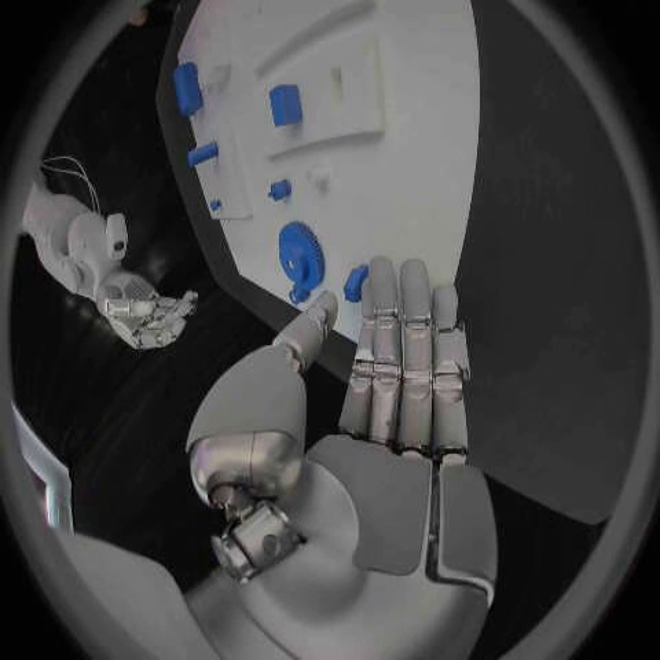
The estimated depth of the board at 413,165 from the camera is 3.3 in.
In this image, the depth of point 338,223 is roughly 5.5 in.
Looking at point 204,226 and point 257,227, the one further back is point 204,226.
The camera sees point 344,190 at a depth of 4.8 in.
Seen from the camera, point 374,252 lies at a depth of 5.3 in.
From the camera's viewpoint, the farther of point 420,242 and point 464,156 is point 420,242.
